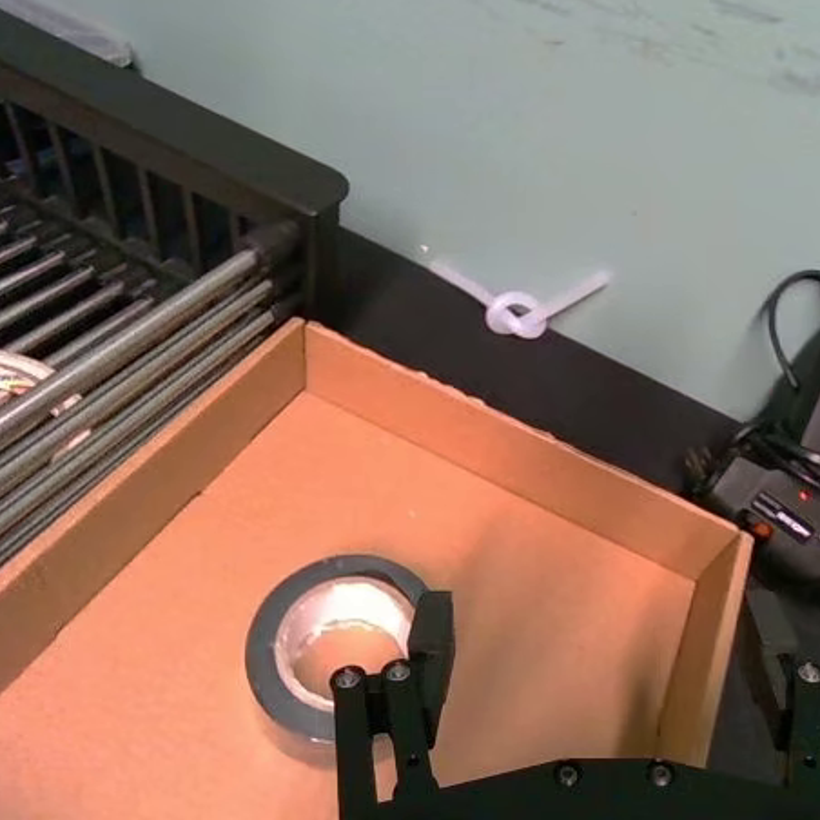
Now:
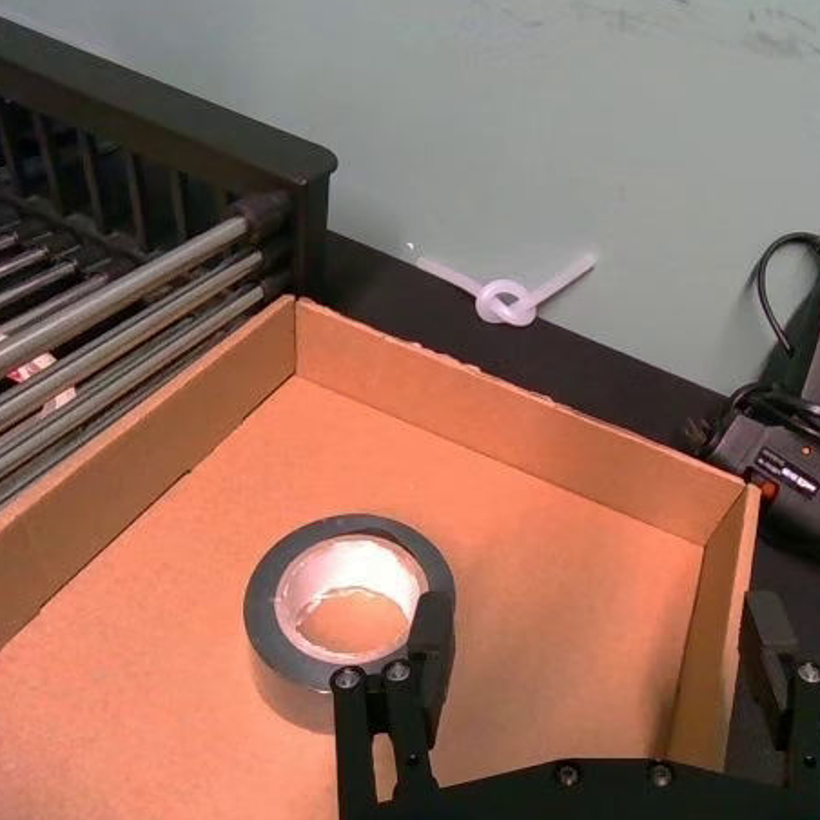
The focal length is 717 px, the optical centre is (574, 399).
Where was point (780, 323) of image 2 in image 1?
[788, 358]
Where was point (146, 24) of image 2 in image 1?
[160, 11]
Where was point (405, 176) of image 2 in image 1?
[419, 182]
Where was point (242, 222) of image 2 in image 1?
[252, 255]
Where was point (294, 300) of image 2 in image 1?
[304, 323]
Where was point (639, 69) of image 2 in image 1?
[659, 97]
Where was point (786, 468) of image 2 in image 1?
[781, 512]
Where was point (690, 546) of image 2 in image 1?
[682, 581]
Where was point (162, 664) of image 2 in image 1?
[170, 694]
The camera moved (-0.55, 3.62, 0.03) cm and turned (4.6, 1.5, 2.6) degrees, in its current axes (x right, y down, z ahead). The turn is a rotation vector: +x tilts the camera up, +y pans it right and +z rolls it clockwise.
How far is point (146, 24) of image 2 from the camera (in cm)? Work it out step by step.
Same point in image 1: (160, 11)
Lens distortion: small
Without the rotation = (160, 11) rotated by (-4.6, -1.5, -2.6) degrees = (135, 96)
Shift in y = 96 − 24 = 72 px
Pixels from centre = 96 − 399 = -303 px
Depth = (focal length × move down − pixels from centre × move ahead) ÷ shift = (717 × 3.62 − (-303) × 0.03) ÷ 72 = (2595.54 − (-9.09)) ÷ 72 = 2604.63 ÷ 72 = 36.2 cm
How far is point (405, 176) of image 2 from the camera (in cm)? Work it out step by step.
Same point in image 1: (419, 182)
Lens distortion: small
Without the rotation = (419, 182) rotated by (-4.6, -1.5, -2.6) degrees = (394, 250)
Shift in y = 250 − 176 = 74 px
Pixels from centre = 250 − 399 = -149 px
Depth = (focal length × move down − pixels from centre × move ahead) ÷ shift = (717 × 3.62 − (-149) × 0.03) ÷ 74 = (2595.54 − (-4.47)) ÷ 74 = 2600.01 ÷ 74 = 35.1 cm
